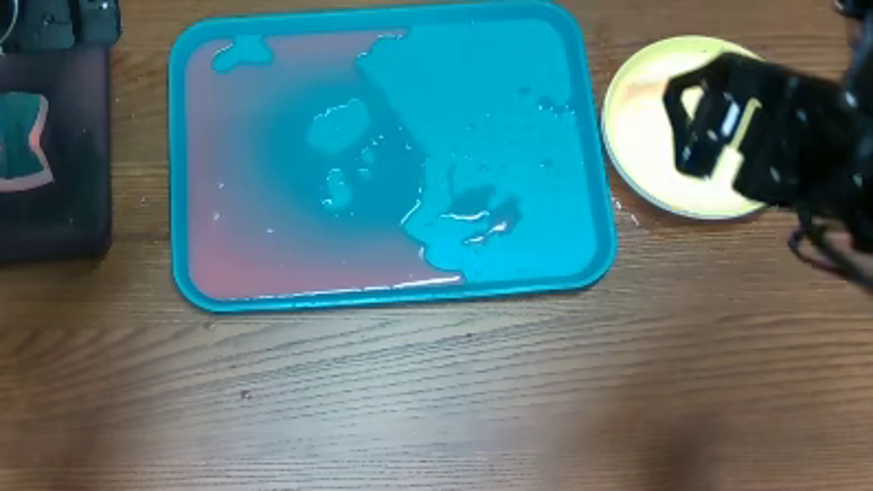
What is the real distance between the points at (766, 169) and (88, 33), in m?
0.365
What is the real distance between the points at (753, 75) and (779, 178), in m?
0.054
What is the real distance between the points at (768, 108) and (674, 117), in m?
0.072
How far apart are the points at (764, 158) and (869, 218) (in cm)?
5.8
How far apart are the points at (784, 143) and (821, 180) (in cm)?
2.6
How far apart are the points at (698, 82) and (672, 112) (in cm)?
3.5
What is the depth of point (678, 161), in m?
0.535
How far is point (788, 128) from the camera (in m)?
0.501
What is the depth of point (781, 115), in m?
0.498
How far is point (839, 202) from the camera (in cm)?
48.3
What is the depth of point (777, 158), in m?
0.505
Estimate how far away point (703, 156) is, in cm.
52.8
